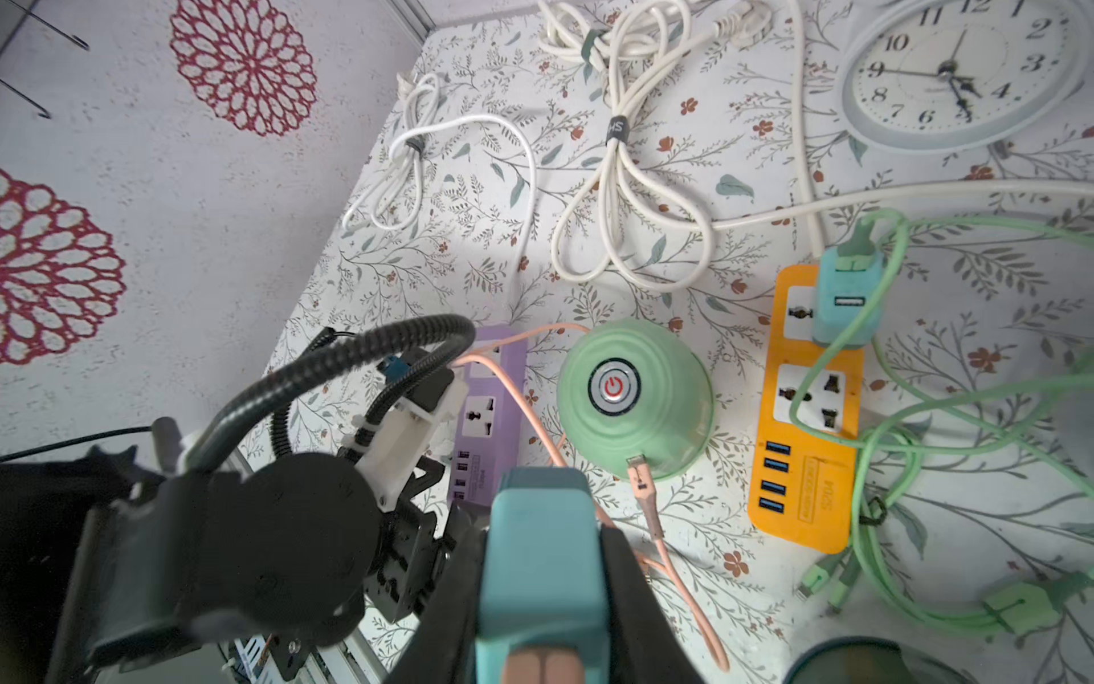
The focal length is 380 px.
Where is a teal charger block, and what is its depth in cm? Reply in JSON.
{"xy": [545, 590], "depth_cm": 7.3}
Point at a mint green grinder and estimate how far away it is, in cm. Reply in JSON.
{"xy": [636, 395], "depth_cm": 19.8}
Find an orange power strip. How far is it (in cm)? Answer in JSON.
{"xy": [803, 468], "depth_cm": 22.3}
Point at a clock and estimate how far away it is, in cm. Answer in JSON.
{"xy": [955, 69], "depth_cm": 21.4}
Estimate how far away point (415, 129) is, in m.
0.55
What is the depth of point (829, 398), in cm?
22.6
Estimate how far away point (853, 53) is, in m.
0.22
